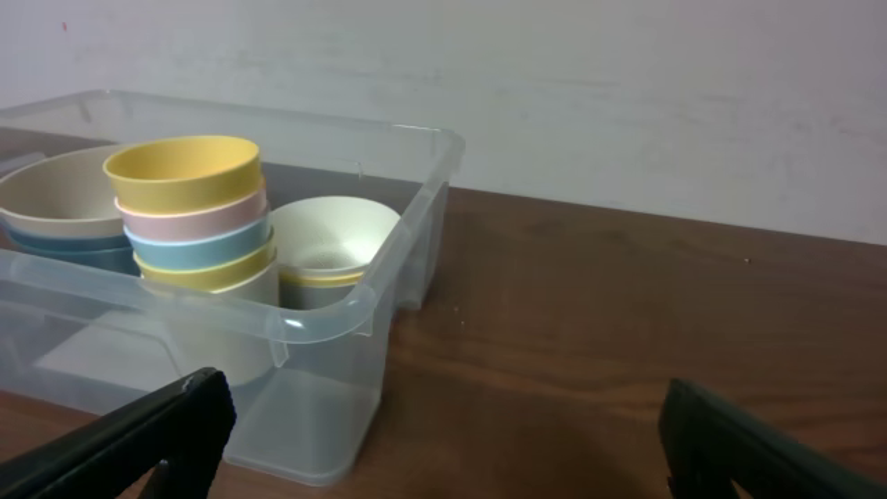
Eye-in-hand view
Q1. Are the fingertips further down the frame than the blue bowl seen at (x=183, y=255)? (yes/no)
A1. Yes.

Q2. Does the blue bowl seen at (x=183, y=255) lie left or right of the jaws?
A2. It's left for the blue bowl seen at (x=183, y=255).

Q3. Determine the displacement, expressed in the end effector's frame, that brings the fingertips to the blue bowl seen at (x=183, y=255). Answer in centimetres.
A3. Move the gripper 13.1 centimetres to the left, 2.7 centimetres down and 13.3 centimetres forward.

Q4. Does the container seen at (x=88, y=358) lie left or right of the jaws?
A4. It's left for the container seen at (x=88, y=358).

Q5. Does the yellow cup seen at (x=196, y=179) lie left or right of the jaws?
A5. It's left for the yellow cup seen at (x=196, y=179).

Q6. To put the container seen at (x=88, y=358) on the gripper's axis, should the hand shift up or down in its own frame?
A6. The gripper should go down.

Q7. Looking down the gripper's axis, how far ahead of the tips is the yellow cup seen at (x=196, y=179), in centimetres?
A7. 13.4 centimetres in the pointing direction.

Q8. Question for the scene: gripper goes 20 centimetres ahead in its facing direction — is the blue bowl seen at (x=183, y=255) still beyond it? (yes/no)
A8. No

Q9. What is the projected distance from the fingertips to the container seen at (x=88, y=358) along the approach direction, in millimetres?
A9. 117 millimetres more.

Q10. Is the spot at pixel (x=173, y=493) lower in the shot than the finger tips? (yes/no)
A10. Yes.

